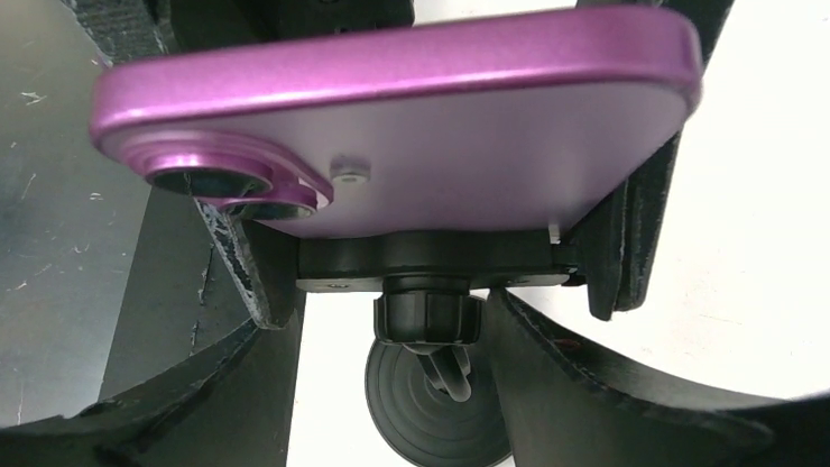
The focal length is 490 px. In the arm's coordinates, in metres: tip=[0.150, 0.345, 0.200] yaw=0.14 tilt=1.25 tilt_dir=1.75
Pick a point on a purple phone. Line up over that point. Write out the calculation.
Purple phone: pixel (472, 125)
Spot straight below the gripper: (391, 300)
Gap right in the picture ≈ 0.024 m
Gap up in the picture ≈ -0.002 m
Picture right, in the arm's axes = (cos(yaw), sin(yaw)) = (cos(0.14), sin(0.14)) = (0.990, 0.140)
Picture up, in the arm's axes = (-sin(yaw), cos(yaw)) = (-0.140, 0.990)
Move = gap right × picture right + gap up × picture up = 0.024 × (0.990, 0.140) + (-0.002) × (-0.140, 0.990) = (0.024, 0.001) m
New position = tip + move = (0.150, 0.345) + (0.024, 0.001) = (0.174, 0.346) m
Length of the move = √(0.024² + 0.001²) = 0.024 m
Lined up to begin with (within 0.02 m)? 0.024 ≥ 0.02, so no
